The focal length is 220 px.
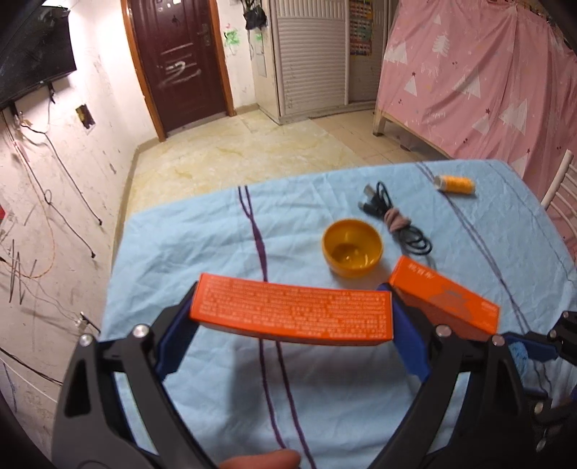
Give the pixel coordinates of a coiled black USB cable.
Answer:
(397, 220)

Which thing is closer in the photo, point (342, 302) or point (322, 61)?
point (342, 302)

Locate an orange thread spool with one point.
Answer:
(455,185)

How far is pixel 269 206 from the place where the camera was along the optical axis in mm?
196

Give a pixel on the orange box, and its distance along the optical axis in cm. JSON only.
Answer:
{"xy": [292, 312], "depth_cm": 8.9}

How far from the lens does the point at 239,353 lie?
118mm

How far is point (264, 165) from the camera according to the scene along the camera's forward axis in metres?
1.53

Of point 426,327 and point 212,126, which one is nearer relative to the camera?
point 426,327

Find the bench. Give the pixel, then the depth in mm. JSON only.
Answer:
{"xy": [202, 245], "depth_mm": 168}

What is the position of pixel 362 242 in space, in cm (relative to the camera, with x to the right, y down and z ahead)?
(5.2, 1.1, 15.7)

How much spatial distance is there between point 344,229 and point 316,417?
0.414 feet

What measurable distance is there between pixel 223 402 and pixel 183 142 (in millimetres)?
2295

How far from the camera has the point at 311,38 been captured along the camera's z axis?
137.6cm

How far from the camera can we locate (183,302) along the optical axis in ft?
0.29

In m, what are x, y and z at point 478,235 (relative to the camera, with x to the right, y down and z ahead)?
(0.185, 0.008, 0.163)

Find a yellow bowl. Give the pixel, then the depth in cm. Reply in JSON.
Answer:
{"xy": [352, 249], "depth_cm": 16.2}

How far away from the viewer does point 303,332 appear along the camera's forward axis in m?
0.08

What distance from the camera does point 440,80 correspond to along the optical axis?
0.96m

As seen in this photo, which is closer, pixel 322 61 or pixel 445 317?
pixel 445 317

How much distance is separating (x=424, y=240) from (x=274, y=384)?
0.14m

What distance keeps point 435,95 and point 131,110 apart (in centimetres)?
266.9

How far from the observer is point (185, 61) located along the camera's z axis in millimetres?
1560
